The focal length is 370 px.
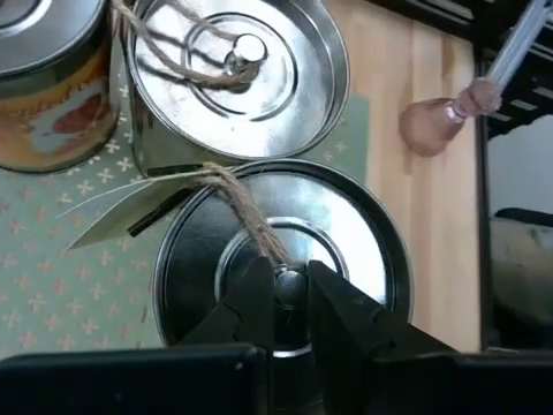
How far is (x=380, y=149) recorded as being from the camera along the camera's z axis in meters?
0.473

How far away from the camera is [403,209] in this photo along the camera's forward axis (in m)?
0.477

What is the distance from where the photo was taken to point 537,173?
149.7cm

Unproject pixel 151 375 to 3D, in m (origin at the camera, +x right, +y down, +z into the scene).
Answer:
(-0.012, 0.016, 0.034)

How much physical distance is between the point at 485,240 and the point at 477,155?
0.128 m

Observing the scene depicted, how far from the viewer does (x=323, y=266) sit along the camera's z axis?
0.101 meters

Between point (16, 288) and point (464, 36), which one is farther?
point (464, 36)

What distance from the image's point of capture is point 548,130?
5.262ft

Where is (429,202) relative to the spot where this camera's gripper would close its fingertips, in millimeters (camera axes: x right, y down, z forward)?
(194, -27, 387)

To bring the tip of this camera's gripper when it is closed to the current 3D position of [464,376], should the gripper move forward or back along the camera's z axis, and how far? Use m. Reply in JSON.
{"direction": "back", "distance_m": 0.073}

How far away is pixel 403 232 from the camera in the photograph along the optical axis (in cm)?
46.8

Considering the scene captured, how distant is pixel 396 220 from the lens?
18.45 inches

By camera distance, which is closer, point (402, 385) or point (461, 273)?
point (402, 385)

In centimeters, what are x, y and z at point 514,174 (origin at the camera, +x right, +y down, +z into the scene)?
(90.4, -12.5, 144.7)

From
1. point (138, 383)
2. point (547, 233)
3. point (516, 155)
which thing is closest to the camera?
point (138, 383)

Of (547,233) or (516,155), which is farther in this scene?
(516,155)

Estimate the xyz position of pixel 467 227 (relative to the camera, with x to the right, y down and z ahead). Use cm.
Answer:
(25.5, 2.7, 50.8)

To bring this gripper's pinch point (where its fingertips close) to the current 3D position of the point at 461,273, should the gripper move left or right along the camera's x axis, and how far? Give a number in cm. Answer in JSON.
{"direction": "right", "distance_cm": 23.1}

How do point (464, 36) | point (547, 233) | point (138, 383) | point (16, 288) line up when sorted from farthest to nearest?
point (547, 233)
point (464, 36)
point (16, 288)
point (138, 383)

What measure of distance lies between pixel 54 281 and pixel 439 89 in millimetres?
523

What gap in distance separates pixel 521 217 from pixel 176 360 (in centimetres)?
101.5

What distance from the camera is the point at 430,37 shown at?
55.0 centimetres

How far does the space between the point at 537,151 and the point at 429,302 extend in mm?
1431

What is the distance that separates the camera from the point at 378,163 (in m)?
0.468

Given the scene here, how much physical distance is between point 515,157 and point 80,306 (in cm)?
164.0

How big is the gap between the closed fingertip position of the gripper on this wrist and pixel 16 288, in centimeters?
24.9

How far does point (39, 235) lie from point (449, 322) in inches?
17.60
